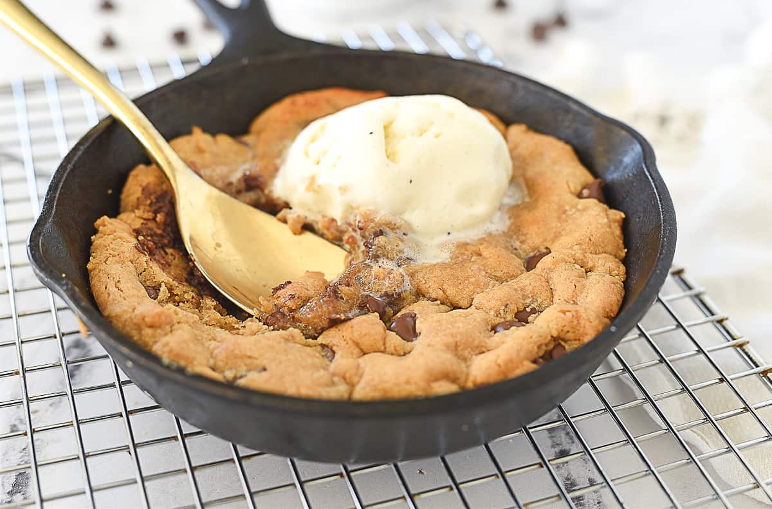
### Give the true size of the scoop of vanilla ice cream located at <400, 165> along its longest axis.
6.6 centimeters

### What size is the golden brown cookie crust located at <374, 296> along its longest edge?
14.1 centimeters

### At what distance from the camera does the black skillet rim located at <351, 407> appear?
24.7 centimeters

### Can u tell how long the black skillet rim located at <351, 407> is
14.1 centimeters

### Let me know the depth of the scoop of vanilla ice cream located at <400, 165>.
32.1 centimeters

